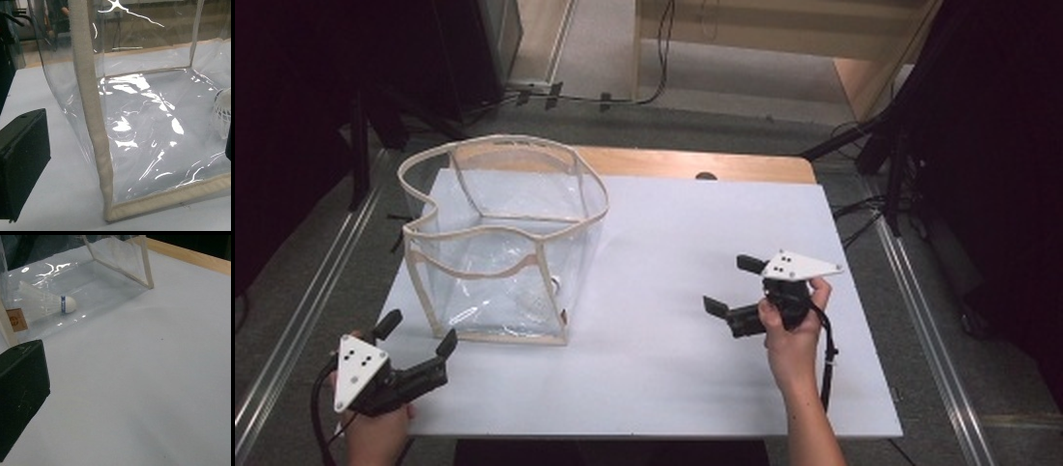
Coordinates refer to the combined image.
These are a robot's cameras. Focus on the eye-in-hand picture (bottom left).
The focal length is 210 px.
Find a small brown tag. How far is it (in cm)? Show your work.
Location: (15, 320)
Opposite edges: (13, 309), (21, 330)
Size in the image = √((21 − 13)² + (330 − 309)²) = 22 px
Actual size ≈ 2.9 cm
Depth = focal length × actual size / size in the image = 210 × 2.9 / 22 = 27.7 cm
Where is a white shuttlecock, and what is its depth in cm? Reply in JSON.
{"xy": [45, 300], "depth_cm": 32.1}
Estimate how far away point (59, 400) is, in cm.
22.7
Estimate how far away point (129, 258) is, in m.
0.378
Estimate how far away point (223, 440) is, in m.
0.182
